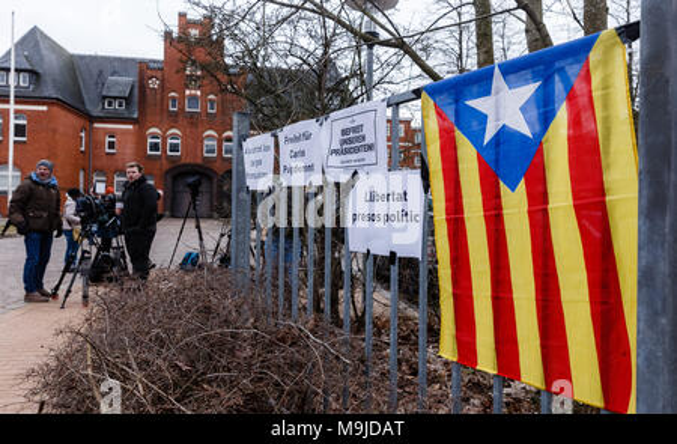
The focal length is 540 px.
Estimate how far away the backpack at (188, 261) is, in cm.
752.0
